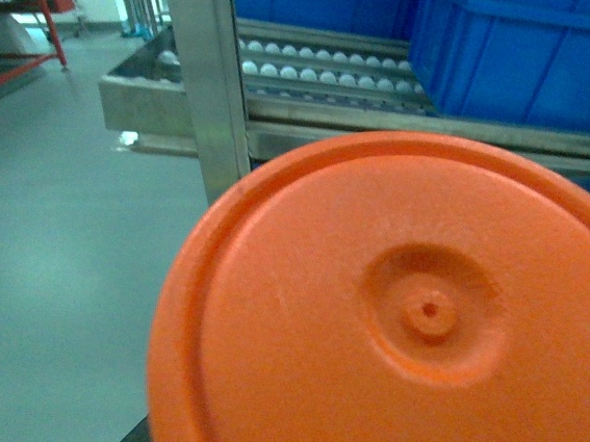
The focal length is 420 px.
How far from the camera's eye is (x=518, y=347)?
0.223 feet

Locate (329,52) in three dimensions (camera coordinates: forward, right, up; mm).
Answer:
(926, 76, 374)

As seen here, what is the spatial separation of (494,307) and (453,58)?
612mm

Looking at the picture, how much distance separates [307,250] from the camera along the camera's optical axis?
0.077 meters

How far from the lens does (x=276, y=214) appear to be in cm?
8.1

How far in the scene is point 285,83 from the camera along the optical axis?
747 millimetres

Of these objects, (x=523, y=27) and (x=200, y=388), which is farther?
(x=523, y=27)

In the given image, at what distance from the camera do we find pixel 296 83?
749 mm

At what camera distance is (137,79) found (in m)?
0.562

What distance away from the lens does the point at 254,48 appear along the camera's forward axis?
2.881 feet

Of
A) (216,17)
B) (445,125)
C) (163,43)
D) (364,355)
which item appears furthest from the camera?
(163,43)

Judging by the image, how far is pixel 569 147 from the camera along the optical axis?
0.593 metres

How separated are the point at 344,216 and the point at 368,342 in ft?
0.076

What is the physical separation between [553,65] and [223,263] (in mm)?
662

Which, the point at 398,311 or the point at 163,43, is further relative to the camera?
the point at 163,43

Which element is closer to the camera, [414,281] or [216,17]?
[414,281]

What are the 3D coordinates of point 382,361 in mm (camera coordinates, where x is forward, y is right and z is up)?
(69, 14, -23)

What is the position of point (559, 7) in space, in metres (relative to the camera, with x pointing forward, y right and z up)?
(0.532, 0.348, 0.282)

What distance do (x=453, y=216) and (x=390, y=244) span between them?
0.53 inches

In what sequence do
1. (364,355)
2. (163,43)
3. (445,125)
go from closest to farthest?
(364,355) → (445,125) → (163,43)

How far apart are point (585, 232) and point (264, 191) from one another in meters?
0.061

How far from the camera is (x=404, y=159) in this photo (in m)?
0.084
